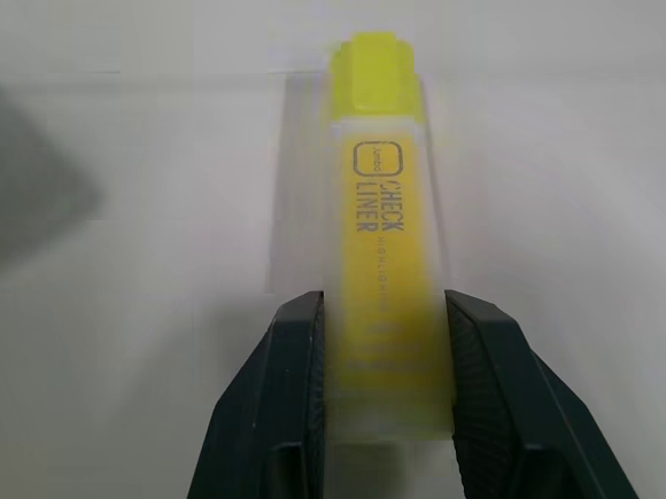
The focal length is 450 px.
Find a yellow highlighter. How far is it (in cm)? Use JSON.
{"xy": [388, 349], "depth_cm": 8.3}
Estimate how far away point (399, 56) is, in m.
0.12
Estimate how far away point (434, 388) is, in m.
0.08
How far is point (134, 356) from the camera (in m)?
0.10
